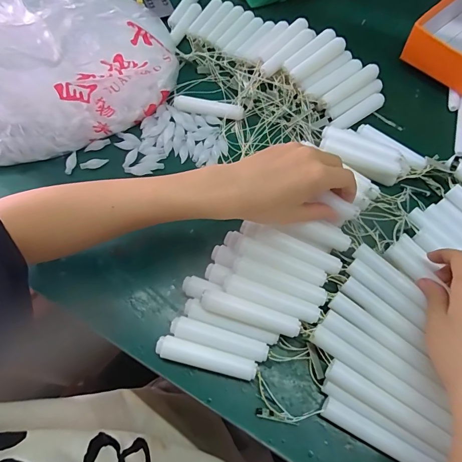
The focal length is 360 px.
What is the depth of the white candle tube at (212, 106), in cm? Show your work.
Edge pixels: (173, 102), (244, 114)
Real size ≈ 9.5 cm
Apparent size = √((244 − 173)² + (114 − 102)²) = 72 px
Depth = focal length × real size / apparent size = 360 × 9.5 / 72 = 47.5 cm
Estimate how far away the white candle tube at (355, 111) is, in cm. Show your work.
Edge pixels: (335, 127), (384, 96)
Real size ≈ 7.4 cm
Apparent size = √((384 − 335)² + (127 − 96)²) = 58 px
Depth = focal length × real size / apparent size = 360 × 7.4 / 58 = 45.9 cm
